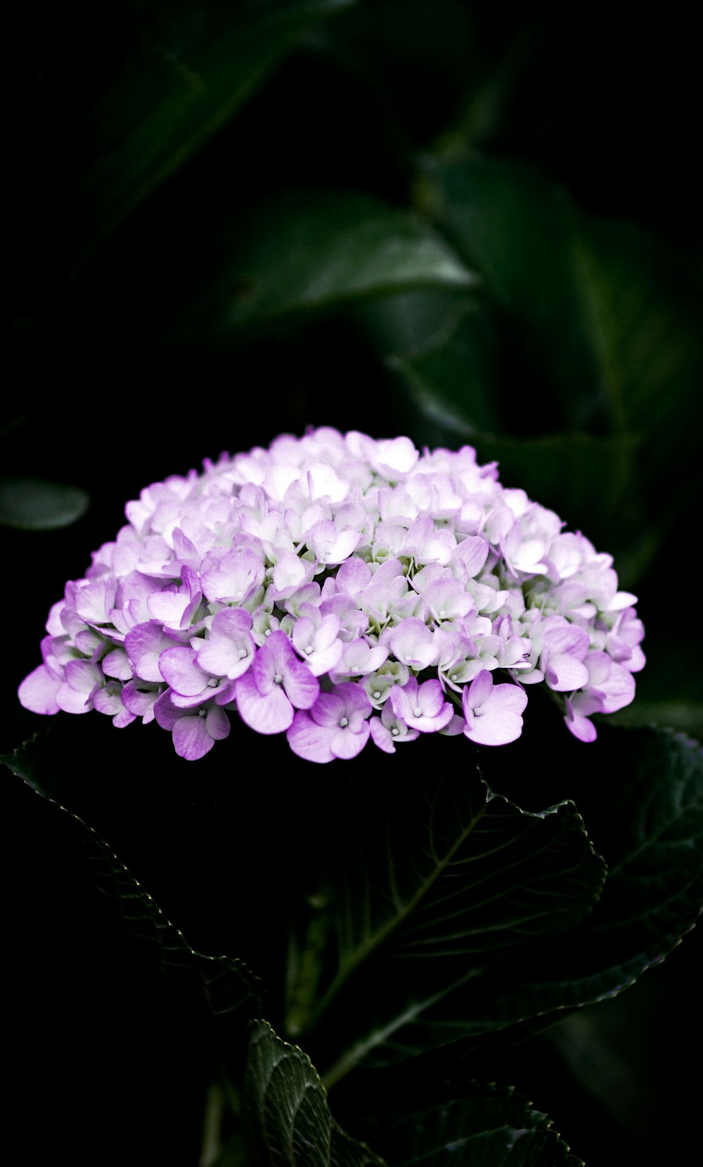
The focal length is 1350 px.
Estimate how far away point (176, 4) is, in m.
0.481
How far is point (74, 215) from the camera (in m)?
0.438
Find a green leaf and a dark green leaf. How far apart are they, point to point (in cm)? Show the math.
Green leaf: at (441, 903), depth ≈ 35.2 cm
Dark green leaf: at (630, 894), depth ≈ 37.1 cm
Offset in the image plane ≈ 5.3 cm
Depth offset = 37.1 − 35.2 = 1.9 cm
Straight-line distance = √(offset in the image plane² + depth offset²) = √(5.3² + 1.9²) = 5.6 cm
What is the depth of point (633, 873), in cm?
37.6
